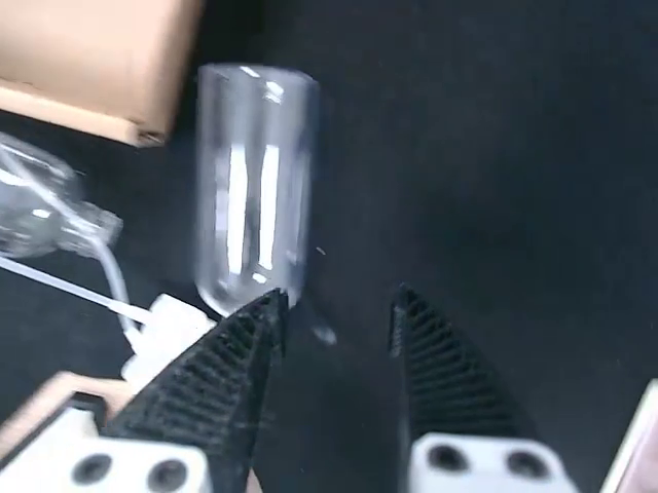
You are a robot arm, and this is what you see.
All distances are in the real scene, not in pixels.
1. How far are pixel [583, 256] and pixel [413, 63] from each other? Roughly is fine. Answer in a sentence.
The real-world distance between pixel [583, 256] and pixel [413, 63] is approximately 13 cm.
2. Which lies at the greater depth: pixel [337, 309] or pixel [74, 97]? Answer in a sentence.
Seen from the camera, of pixel [337, 309] and pixel [74, 97] the further one is pixel [337, 309].
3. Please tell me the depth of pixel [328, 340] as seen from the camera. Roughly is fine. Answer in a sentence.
The estimated depth of pixel [328, 340] from the camera is 22 cm.
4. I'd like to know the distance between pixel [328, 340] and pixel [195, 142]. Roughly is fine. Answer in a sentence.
distance from pixel [328, 340] to pixel [195, 142] is roughly 11 cm
